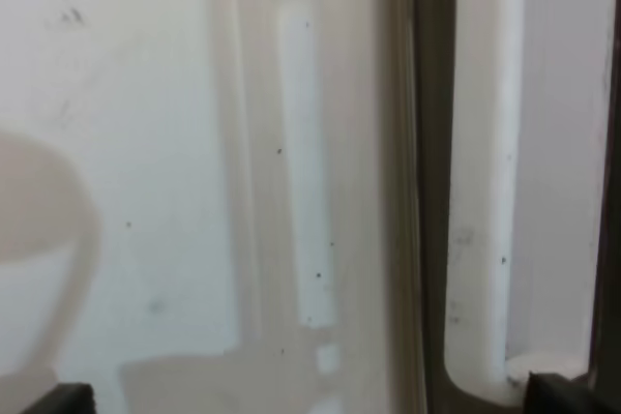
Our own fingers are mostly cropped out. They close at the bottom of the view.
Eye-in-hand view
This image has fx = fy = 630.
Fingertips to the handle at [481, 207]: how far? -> ~5.0 centimeters
